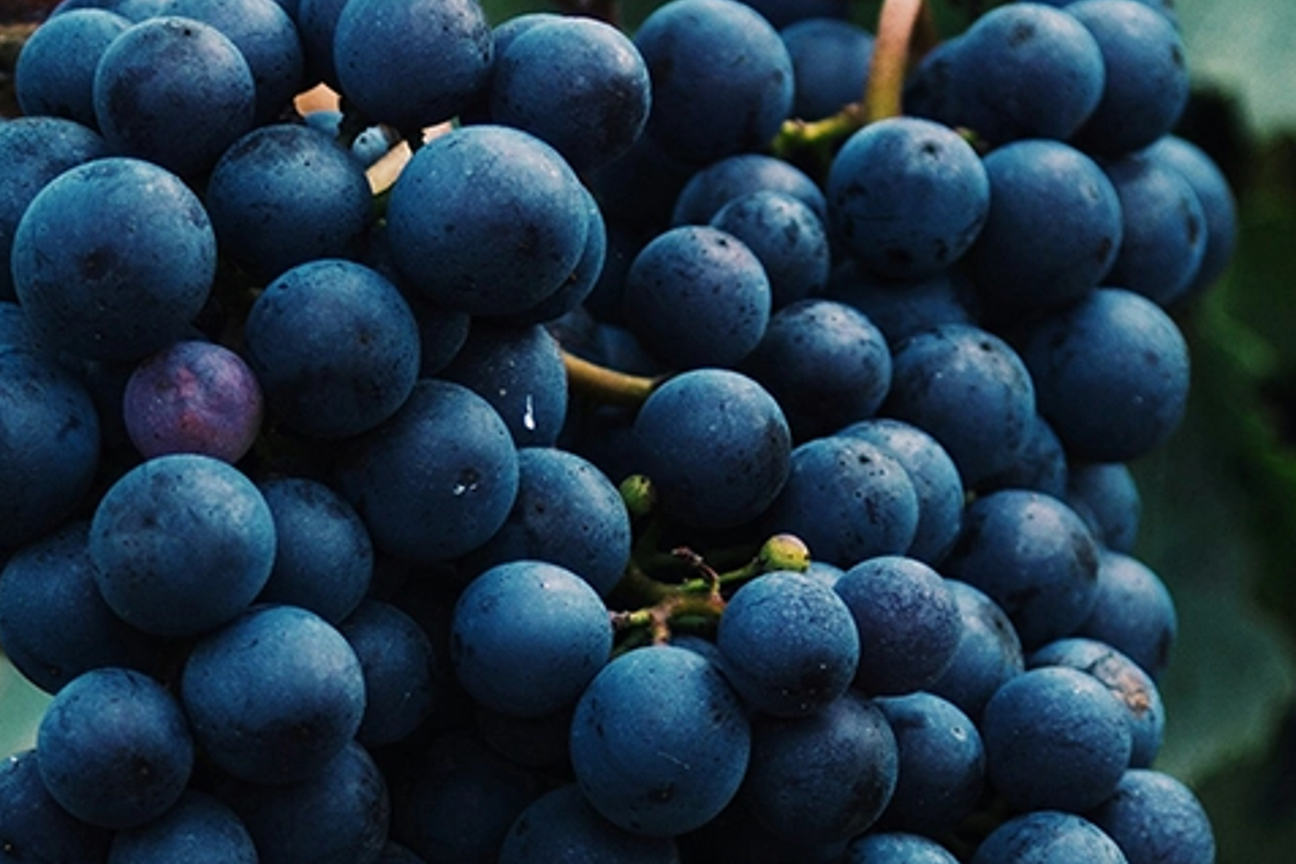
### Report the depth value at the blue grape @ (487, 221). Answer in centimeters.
28.4 centimeters

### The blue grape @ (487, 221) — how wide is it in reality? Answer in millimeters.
14 millimeters

